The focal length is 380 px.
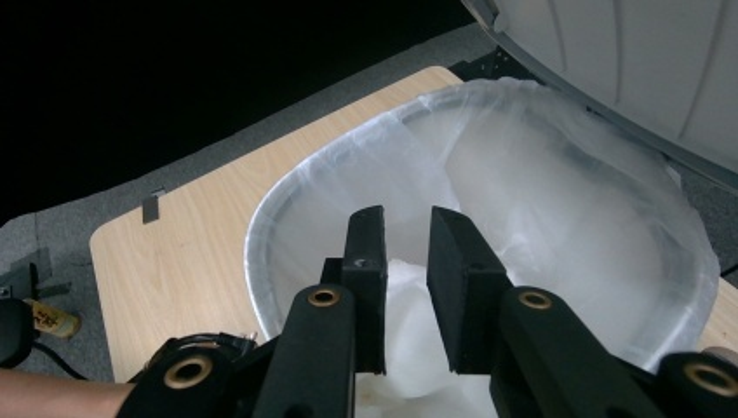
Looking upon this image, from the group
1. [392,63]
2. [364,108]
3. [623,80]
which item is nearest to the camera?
[623,80]

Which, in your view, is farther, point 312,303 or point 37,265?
point 37,265

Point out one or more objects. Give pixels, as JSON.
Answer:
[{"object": "clear bag", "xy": [559, 175]}]

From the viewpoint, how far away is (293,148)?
0.575m

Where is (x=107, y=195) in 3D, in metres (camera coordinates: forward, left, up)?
(1.472, 1.023, 0.050)

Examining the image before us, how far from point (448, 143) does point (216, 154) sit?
1.328 m

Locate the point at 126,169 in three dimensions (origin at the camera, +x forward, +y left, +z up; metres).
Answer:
(1.276, 0.821, 0.132)

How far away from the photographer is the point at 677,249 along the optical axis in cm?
17.4

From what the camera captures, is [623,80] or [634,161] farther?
[634,161]

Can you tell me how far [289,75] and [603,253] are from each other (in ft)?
4.340

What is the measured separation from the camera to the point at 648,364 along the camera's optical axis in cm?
14.3

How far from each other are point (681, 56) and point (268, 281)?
188 millimetres

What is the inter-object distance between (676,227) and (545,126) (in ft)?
0.280

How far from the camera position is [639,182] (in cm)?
19.1

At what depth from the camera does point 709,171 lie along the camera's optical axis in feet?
0.534

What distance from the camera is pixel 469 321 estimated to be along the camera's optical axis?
0.077 m

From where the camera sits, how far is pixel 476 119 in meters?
0.248

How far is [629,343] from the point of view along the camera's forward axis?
0.159m
